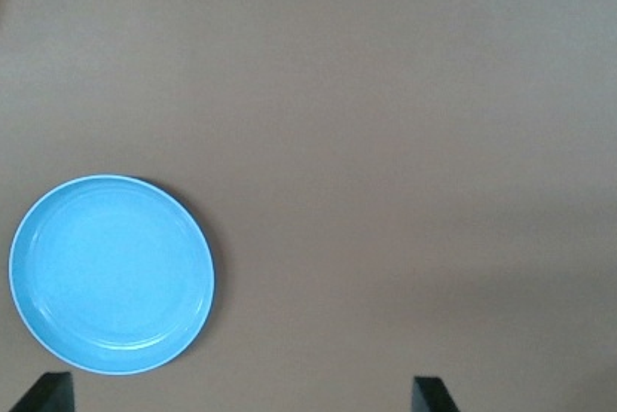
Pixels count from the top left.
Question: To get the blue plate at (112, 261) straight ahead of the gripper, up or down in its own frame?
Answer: Down

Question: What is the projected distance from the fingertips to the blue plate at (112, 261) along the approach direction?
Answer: About 39.8 cm

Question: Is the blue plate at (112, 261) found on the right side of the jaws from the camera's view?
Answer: No

